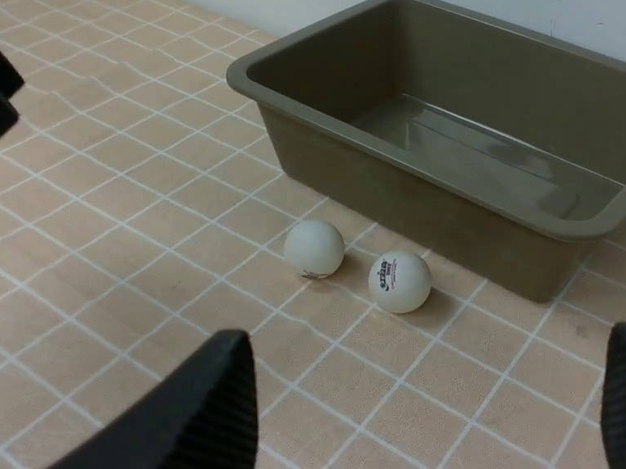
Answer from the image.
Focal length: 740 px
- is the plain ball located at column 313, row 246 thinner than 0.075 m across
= Yes.
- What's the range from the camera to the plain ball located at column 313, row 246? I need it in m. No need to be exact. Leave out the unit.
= 0.48
